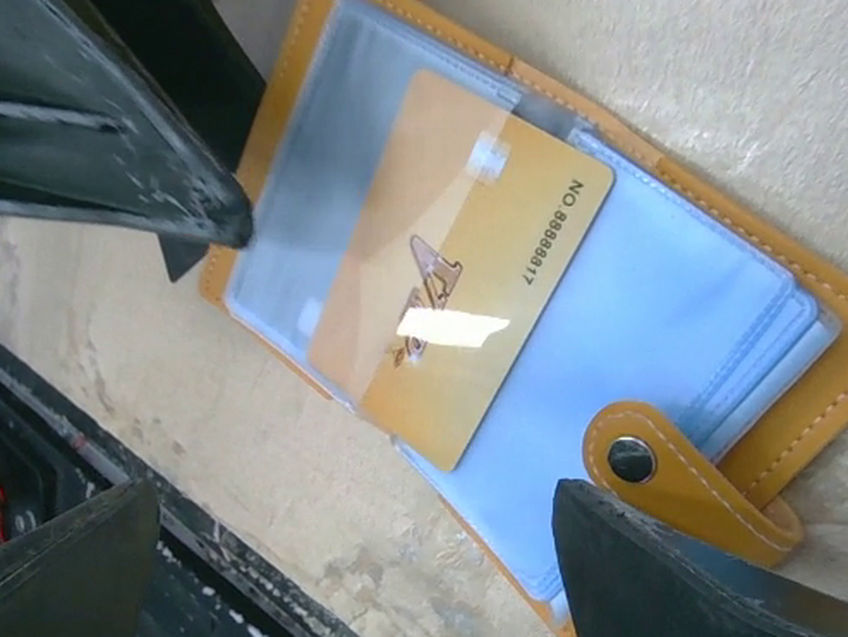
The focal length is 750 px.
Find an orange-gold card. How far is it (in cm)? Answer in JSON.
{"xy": [484, 196], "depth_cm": 16.9}
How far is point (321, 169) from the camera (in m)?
0.196
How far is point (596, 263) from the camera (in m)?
0.157
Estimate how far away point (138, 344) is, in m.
0.334
